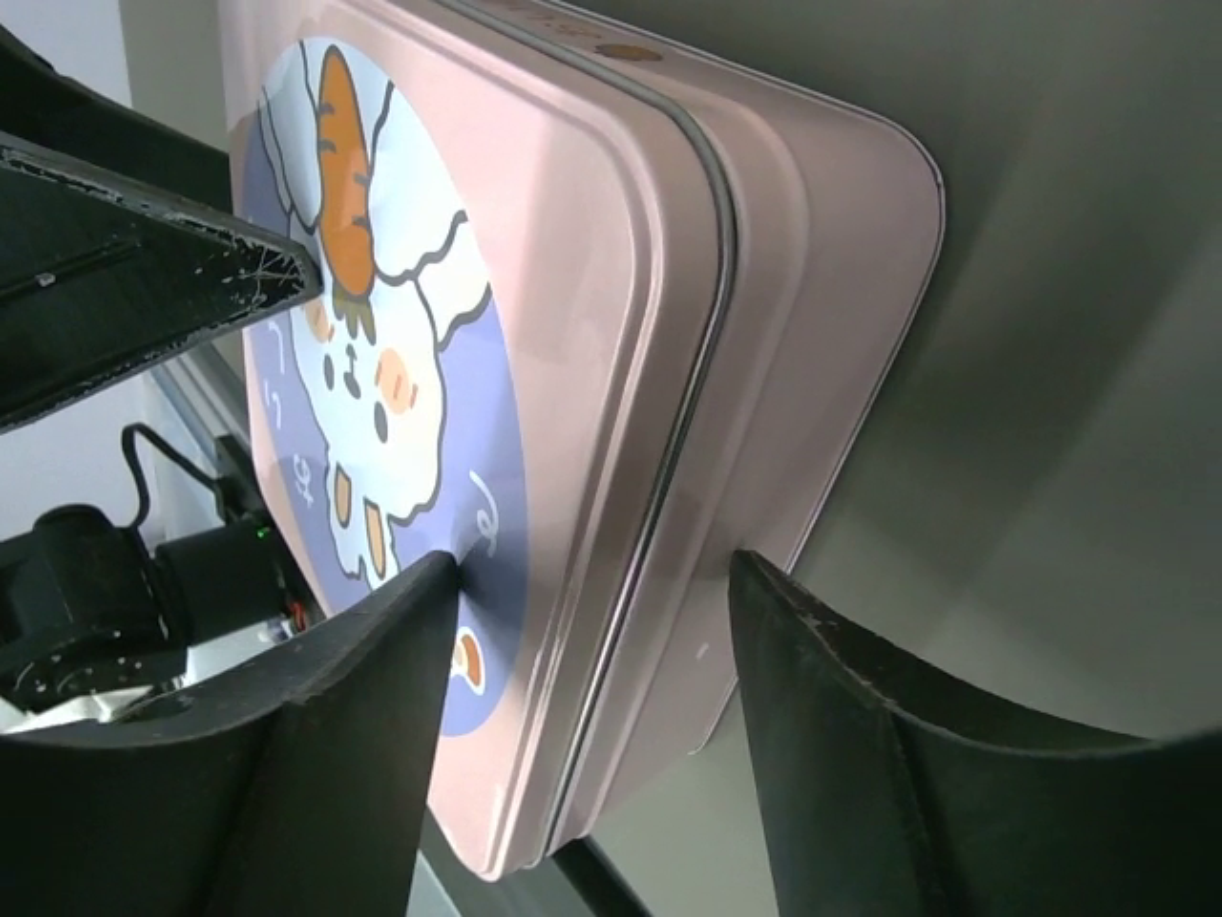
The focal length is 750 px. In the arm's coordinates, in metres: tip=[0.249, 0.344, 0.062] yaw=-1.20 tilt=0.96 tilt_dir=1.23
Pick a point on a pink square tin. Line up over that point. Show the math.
Pink square tin: pixel (762, 287)
Going straight down, the gripper lands at: (592, 566)
Offset right in the image ≈ 0.040 m
Offset up in the image ≈ 0.056 m
Image right, in the arm's axes = (cos(yaw), sin(yaw)) = (cos(-1.20), sin(-1.20)) = (0.362, -0.932)
Image up, in the arm's axes = (-sin(yaw), cos(yaw)) = (0.932, 0.362)
Move = offset right · image right + offset up · image up = 0.040 · (0.362, -0.932) + 0.056 · (0.932, 0.362) = (0.067, -0.017) m
Target = tip + move = (0.249, 0.344) + (0.067, -0.017) = (0.316, 0.327) m
Length of the move = √(0.067² + (-0.017)²) = 0.069 m
Lined up to begin with (within 0.02 m)? 0.069 ≥ 0.02, so no
